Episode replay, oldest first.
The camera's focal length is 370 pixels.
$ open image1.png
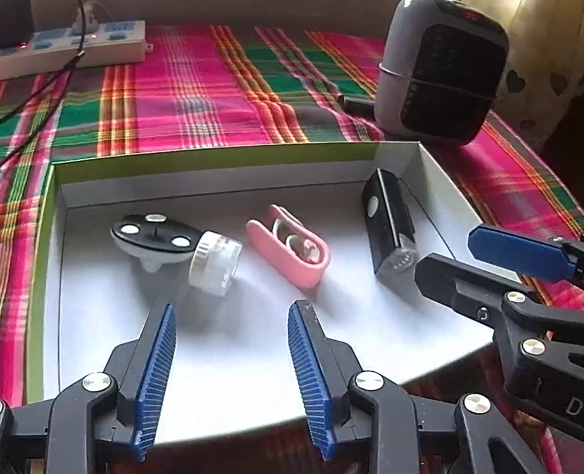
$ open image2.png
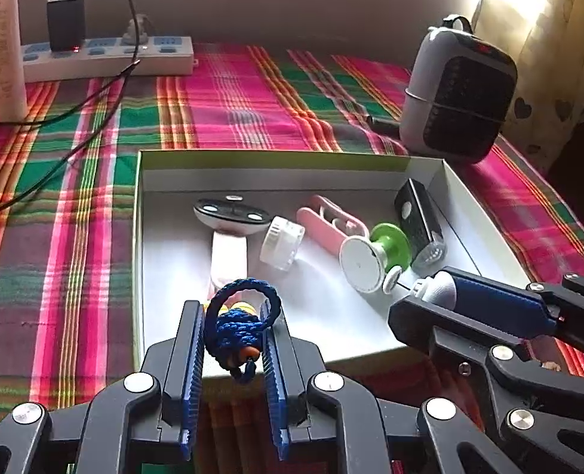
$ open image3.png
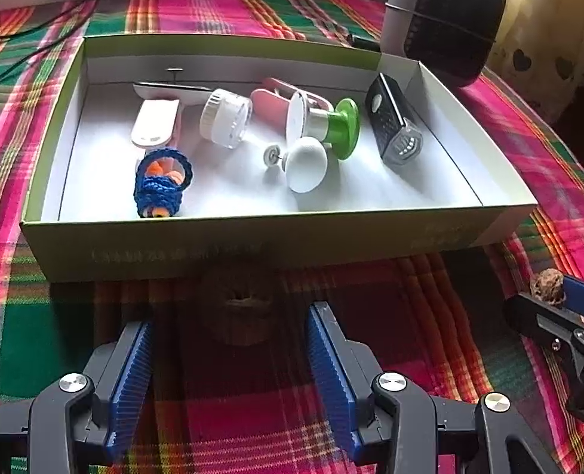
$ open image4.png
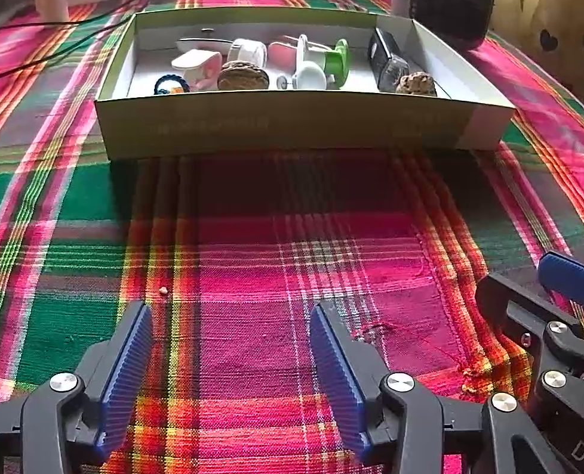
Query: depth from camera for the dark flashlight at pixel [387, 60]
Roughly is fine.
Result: Looks like 23 centimeters.
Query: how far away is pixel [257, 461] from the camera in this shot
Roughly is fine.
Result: The depth is 10 centimeters.
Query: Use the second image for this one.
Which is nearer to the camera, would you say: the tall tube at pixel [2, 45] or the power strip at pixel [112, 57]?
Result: The tall tube, it seems.
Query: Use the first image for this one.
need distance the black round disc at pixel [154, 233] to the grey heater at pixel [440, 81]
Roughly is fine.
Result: Roughly 25 centimeters in a straight line.
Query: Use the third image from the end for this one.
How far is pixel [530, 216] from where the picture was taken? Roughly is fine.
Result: Approximately 34 centimeters.
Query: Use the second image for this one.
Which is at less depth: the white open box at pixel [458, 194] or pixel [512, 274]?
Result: Going with pixel [512, 274].
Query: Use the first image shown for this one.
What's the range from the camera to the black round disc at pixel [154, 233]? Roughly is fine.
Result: Around 17 centimeters.
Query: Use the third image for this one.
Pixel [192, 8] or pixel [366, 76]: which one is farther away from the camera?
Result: Pixel [192, 8] is the farther one.
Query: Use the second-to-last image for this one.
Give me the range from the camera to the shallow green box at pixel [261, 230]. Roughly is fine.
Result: The depth is 12 centimeters.
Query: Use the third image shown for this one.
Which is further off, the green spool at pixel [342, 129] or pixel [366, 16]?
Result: The farther one is pixel [366, 16].
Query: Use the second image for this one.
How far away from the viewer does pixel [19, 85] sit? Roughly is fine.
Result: Roughly 24 centimeters from the viewpoint.
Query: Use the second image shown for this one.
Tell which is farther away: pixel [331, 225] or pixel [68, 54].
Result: Pixel [68, 54] is further away.
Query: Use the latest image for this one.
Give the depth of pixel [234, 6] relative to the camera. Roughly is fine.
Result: It's about 25 centimeters away.
